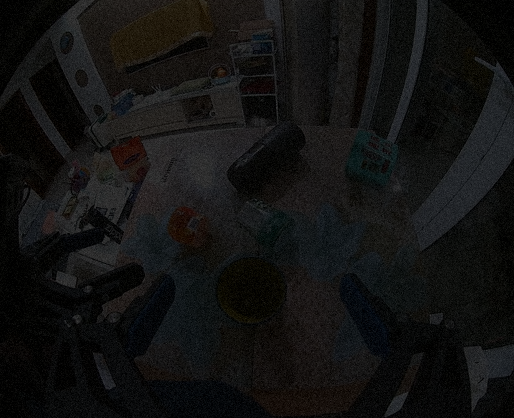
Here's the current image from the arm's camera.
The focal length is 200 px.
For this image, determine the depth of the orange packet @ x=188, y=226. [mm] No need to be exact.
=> It's about 311 mm away.
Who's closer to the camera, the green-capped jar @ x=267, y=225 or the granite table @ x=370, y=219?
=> Should be the green-capped jar.
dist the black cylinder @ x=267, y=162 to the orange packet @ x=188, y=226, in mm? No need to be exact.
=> Roughly 185 mm.
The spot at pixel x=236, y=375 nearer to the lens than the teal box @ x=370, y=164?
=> yes
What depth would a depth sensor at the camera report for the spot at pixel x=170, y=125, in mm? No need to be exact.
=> It's 1784 mm away.
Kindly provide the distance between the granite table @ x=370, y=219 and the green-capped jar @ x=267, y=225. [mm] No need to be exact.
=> 212 mm
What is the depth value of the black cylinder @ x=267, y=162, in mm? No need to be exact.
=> Looks like 361 mm.
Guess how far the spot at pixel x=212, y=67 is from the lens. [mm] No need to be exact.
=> I'd say 1378 mm.
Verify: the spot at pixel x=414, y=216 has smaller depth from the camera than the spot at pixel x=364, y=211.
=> no
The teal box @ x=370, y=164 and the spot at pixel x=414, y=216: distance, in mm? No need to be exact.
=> About 625 mm.
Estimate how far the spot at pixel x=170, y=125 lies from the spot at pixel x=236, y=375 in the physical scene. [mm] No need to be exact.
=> The distance is about 2175 mm.
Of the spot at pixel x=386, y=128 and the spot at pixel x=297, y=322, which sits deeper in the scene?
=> The spot at pixel x=386, y=128 is the more distant one.
